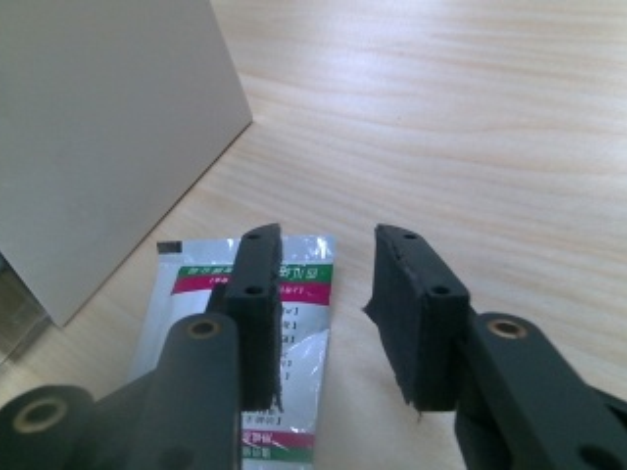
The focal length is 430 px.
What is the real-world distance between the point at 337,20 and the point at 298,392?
0.672ft

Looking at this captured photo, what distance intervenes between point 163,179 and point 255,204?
1.56 inches

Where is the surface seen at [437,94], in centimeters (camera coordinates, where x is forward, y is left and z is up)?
(19.1, -5.5, 6.2)

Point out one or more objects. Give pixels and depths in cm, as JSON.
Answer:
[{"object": "sachet", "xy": [194, 275], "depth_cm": 15.4}]

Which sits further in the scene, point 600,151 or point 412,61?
point 412,61

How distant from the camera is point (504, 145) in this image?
0.168 metres

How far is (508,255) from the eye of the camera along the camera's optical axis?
142 millimetres

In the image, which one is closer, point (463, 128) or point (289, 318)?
point (289, 318)

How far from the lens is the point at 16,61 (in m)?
0.114

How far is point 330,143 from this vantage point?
187 mm

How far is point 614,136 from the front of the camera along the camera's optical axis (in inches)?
6.34

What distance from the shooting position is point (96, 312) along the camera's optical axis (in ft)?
0.522

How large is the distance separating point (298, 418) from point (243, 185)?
0.327ft

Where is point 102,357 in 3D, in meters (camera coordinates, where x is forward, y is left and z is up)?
(0.148, 0.076, -0.044)

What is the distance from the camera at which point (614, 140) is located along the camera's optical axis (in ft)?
0.524

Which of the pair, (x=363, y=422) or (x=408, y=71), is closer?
(x=363, y=422)

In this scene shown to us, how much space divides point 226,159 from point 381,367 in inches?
4.58

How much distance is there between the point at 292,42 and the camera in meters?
0.239
